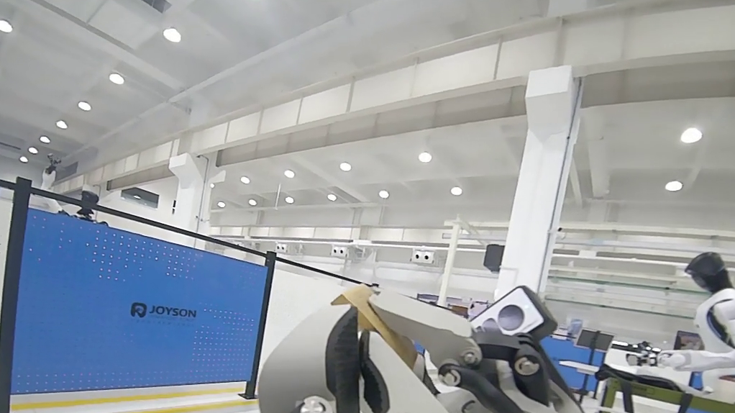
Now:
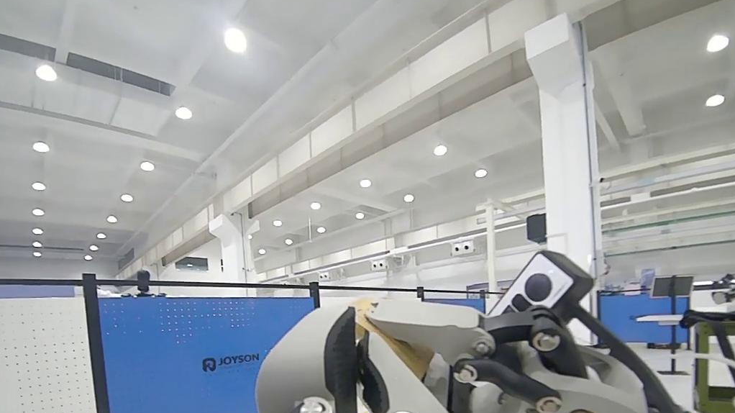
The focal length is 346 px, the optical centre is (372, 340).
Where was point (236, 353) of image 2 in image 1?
[171, 305]
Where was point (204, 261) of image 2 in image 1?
[155, 197]
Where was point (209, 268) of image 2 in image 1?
[159, 206]
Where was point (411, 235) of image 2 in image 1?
[378, 231]
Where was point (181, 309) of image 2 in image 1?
[120, 243]
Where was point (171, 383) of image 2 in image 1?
[90, 320]
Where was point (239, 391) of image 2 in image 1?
[166, 344]
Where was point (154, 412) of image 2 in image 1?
[65, 347]
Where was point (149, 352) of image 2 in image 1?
[72, 281]
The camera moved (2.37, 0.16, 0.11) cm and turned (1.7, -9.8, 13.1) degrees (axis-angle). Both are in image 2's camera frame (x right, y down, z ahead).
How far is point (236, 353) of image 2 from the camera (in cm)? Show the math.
In image 1: (171, 305)
Lens distortion: small
Without the rotation = (171, 305) rotated by (-1.7, 9.8, -13.1) degrees = (242, 354)
Parallax in x = 242 - 236 = 6 px, too small to triangulate
Depth: about 229.9 cm
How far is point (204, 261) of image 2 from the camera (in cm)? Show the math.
In image 1: (155, 197)
Lens distortion: small
Without the rotation = (155, 197) rotated by (-1.7, 9.8, -13.1) degrees = (209, 262)
Parallax in x = 209 - 204 = 5 px, too small to triangulate
Depth: about 754.2 cm
